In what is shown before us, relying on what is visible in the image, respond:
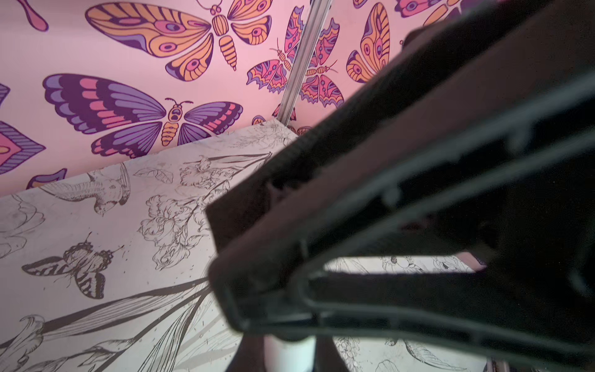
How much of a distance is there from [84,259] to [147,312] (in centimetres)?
11.0

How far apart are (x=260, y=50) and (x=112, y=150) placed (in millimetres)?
381

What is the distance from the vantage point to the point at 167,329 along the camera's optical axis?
25.6cm

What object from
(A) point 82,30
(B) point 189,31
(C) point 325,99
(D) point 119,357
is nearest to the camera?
(D) point 119,357

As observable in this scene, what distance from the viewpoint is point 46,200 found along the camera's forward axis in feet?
1.011

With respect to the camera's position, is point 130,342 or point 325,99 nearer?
point 130,342

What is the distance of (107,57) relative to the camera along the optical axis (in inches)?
12.16

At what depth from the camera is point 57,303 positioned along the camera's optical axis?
238 millimetres

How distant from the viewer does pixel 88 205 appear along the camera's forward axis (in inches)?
12.76

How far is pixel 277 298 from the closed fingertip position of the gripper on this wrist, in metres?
0.065

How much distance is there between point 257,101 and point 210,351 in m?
0.554

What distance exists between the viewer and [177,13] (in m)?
0.344

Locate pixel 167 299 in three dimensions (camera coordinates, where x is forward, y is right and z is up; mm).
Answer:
(276, -156, -146)

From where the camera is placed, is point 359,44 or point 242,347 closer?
point 242,347

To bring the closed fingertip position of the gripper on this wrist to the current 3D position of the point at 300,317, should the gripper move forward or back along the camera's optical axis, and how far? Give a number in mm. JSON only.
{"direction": "back", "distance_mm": 55}

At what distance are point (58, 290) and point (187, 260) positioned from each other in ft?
0.461

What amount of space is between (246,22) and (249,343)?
0.533 m

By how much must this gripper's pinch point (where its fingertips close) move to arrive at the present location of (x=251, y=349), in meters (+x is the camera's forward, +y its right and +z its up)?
(-0.032, -0.009, 0.004)

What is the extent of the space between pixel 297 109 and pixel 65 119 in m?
0.581

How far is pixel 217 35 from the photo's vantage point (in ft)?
1.366

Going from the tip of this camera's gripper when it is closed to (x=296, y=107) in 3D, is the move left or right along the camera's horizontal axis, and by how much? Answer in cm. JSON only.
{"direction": "right", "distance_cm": 3.9}

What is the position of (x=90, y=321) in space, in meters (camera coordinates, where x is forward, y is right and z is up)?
(0.238, -0.222, -0.150)

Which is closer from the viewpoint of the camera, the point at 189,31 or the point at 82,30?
the point at 82,30

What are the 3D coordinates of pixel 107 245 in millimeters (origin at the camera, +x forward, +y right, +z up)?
(295, -252, -84)

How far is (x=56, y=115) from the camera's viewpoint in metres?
0.301

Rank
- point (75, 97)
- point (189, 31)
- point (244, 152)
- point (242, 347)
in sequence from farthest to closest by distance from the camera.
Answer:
point (244, 152), point (189, 31), point (75, 97), point (242, 347)

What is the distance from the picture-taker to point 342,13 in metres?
0.551
